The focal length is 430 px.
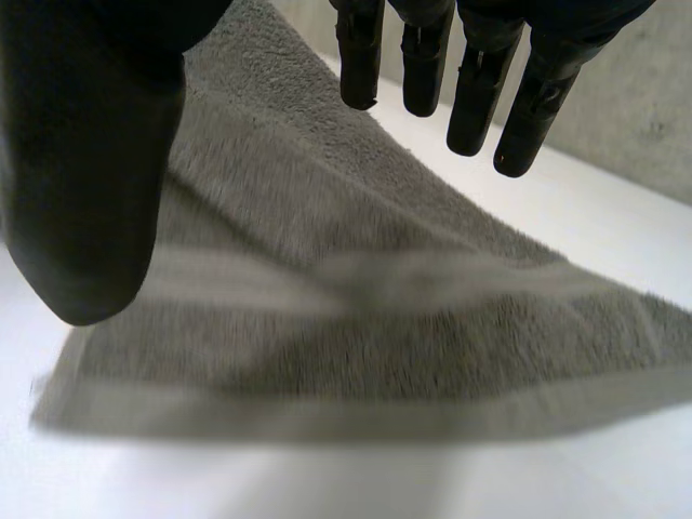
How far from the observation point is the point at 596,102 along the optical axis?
1.925 ft

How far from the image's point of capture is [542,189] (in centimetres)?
51.8

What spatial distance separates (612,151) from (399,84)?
35.8cm

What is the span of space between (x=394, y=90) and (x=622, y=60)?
12.93 inches

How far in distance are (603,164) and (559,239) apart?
24.4cm

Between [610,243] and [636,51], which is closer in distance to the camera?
[610,243]

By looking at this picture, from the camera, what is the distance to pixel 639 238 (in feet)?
1.54

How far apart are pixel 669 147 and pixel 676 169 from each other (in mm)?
30

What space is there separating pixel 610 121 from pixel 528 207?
0.23m

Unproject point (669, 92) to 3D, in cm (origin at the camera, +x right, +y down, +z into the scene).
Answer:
(41.6, -20.8, 53.6)

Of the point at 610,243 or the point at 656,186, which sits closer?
the point at 610,243

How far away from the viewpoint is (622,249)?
1.469 ft

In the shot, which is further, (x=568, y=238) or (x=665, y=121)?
(x=665, y=121)

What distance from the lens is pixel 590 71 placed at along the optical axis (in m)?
0.58

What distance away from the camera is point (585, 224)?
47.3 cm

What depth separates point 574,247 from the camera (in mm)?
440

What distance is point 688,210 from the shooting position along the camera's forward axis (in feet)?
1.80

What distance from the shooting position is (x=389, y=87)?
740 mm

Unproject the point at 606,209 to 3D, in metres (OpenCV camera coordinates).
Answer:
(0.317, -0.056, 0.508)

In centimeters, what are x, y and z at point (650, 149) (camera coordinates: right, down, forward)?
(41.4, -14.3, 56.7)

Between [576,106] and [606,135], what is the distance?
58mm
